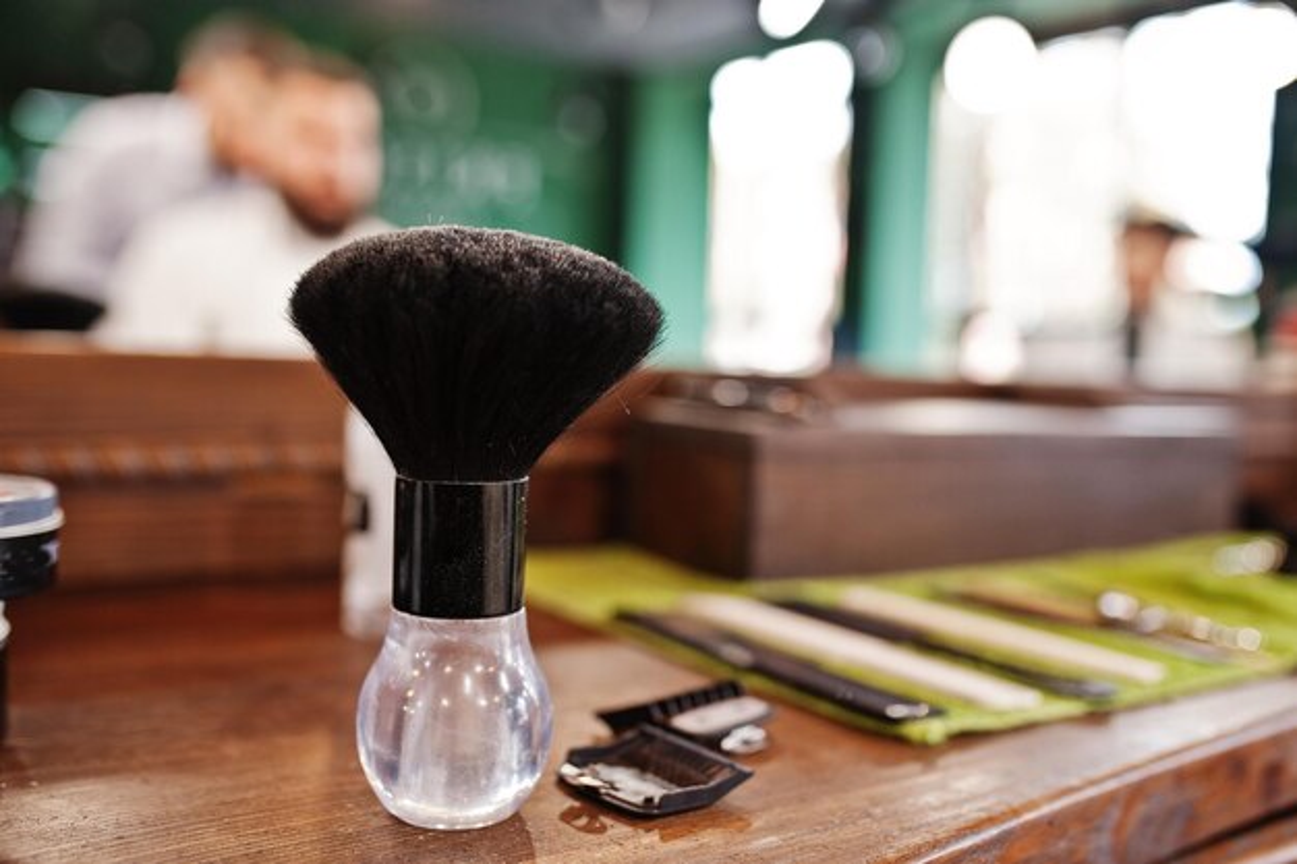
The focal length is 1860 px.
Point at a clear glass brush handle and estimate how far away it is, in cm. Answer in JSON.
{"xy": [454, 720], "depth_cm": 49.1}
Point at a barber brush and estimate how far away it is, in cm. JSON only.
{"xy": [460, 483], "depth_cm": 49.2}
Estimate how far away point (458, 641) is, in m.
0.49
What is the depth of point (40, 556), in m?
0.55
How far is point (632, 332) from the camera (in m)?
0.50
